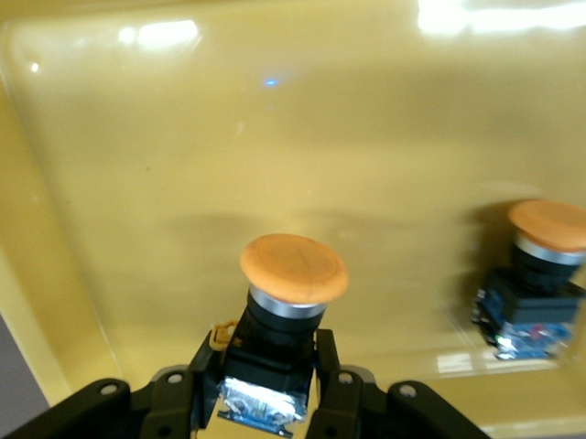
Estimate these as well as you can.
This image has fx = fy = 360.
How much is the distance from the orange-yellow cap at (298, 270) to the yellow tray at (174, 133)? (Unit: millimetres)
Roughly 91 mm.
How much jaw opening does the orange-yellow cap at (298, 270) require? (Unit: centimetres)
Roughly 3.7 cm.
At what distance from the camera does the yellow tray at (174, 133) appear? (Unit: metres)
Roughly 0.162 m.
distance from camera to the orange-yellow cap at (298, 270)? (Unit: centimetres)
Roughly 12.1 cm.
